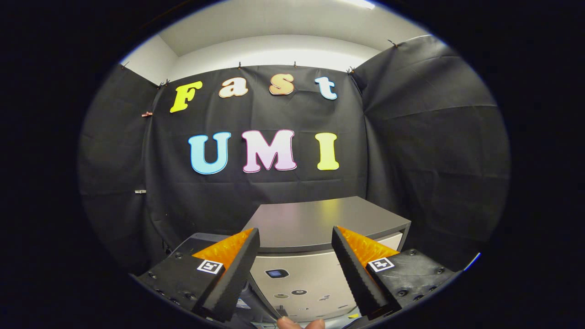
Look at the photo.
Input: Need the closer of the surface at (226, 140) and the washer seen at (320, 228) to the camera.
Output: The washer seen at (320, 228), it seems.
Input: Now determine: the surface at (338, 203) or the surface at (282, 112), which is farther from the camera?
Output: The more distant is the surface at (282, 112).
Input: Distance of the surface at (309, 94) from the lens?
Output: It's 103.4 centimeters away.
Input: what is distance of the surface at (309, 99) to the camera
Output: I'd estimate 103.2 centimeters.
